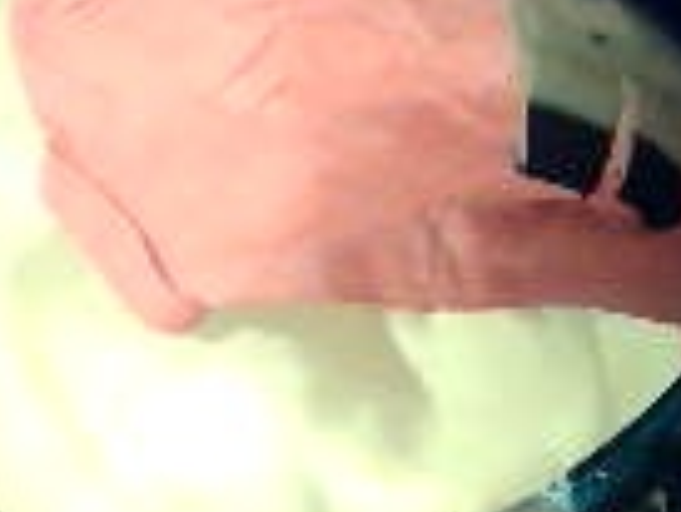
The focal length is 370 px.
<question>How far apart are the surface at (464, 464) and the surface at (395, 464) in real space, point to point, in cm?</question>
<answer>5.6 cm</answer>
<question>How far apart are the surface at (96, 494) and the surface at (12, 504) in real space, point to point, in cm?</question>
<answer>10.6 cm</answer>
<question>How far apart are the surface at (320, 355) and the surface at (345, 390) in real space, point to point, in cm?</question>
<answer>3.0 cm</answer>
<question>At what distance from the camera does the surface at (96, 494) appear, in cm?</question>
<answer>21.1 cm</answer>
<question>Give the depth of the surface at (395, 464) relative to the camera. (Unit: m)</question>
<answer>0.257 m</answer>
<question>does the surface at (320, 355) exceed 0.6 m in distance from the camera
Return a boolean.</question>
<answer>false</answer>
